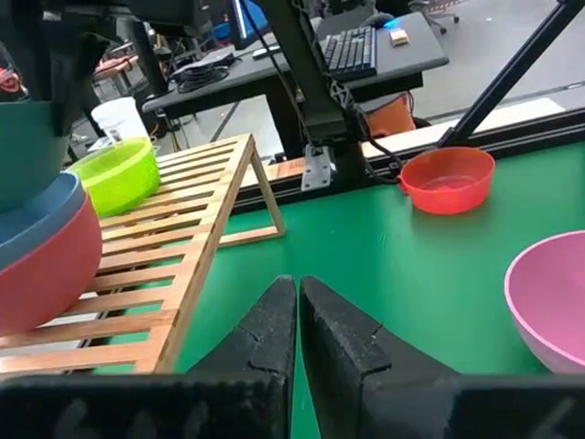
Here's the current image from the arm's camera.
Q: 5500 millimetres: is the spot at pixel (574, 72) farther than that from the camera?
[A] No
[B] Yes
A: [A] No
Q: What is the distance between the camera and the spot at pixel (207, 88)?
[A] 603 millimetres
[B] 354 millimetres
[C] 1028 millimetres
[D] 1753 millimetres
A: [C] 1028 millimetres
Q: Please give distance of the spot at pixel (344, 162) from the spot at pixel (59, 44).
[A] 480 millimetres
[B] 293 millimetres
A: [A] 480 millimetres
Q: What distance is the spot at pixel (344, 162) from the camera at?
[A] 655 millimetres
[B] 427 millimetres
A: [A] 655 millimetres
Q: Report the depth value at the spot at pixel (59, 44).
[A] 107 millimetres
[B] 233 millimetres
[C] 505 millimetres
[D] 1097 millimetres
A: [B] 233 millimetres
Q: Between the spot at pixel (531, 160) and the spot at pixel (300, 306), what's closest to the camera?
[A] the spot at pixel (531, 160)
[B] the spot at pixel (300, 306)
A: [B] the spot at pixel (300, 306)
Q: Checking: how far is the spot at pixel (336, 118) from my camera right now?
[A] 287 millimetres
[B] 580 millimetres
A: [B] 580 millimetres
